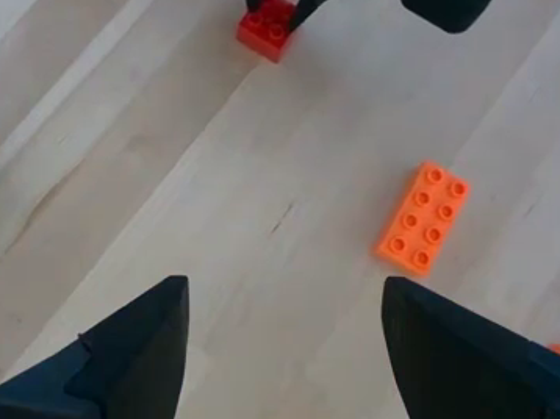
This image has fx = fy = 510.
With y growing downward, would a filter keeping objects whose y is smaller than the y of the orange oblong block located at (409, 246) keep the red square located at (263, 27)?
=> Yes.
Making a two-panel strip of the red square and the orange oblong block located at (409, 246) arranged as they are in the photo, which panel goes on the right, the orange oblong block located at (409, 246) or the red square?
=> The orange oblong block.
Sweeping a vertical line from the image's left edge toward its right, would it reach the red square before the orange oblong block located at (409, 246)?
=> Yes.
